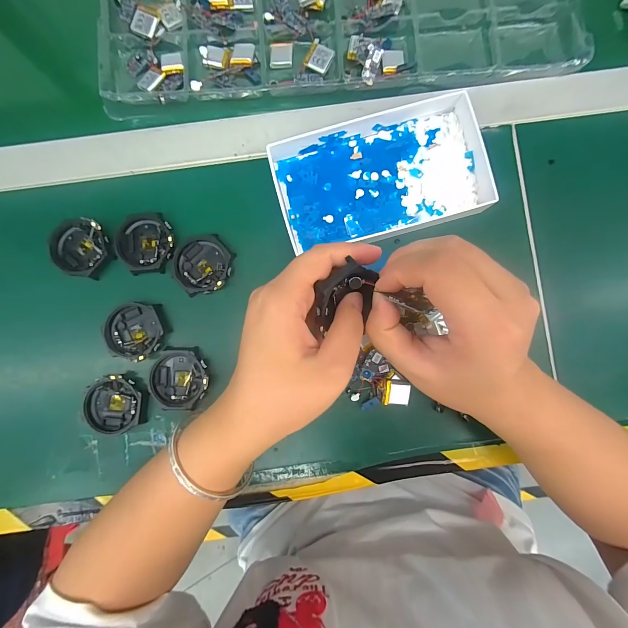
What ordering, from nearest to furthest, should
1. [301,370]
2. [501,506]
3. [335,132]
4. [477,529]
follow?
[301,370] → [335,132] → [477,529] → [501,506]

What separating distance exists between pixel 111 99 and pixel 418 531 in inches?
18.79

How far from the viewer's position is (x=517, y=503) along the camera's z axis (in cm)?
38.2

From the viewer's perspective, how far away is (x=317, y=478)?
268mm

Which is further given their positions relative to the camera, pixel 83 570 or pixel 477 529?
pixel 477 529

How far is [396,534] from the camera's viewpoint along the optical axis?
282 millimetres

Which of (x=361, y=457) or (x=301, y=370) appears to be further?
(x=361, y=457)

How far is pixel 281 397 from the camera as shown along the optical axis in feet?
0.55

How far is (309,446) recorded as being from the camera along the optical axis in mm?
350

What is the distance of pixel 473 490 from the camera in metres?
0.38

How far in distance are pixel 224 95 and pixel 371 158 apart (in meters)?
0.15

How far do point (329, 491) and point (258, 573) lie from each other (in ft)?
0.33

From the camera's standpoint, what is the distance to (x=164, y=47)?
0.951ft

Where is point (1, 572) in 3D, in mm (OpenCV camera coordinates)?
(-455, 376, 448)

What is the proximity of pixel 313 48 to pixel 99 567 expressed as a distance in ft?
1.45

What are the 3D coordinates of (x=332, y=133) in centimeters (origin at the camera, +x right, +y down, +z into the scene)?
(1.5, -15.5, 26.4)

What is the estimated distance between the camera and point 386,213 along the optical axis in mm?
276

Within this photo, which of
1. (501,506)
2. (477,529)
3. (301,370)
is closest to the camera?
(301,370)

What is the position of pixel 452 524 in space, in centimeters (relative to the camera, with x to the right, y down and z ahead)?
(13.4, 20.5, 30.0)

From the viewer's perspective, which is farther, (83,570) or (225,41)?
(225,41)

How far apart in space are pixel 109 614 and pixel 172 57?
0.44 metres

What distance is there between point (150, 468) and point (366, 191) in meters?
0.28

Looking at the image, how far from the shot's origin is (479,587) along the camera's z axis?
21.0 centimetres
